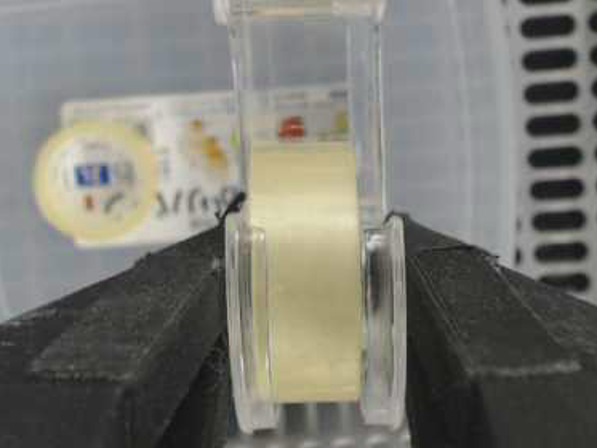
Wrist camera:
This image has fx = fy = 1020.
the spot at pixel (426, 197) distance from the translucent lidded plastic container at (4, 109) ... 16cm
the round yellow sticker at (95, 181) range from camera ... 37cm
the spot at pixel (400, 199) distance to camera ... 38cm
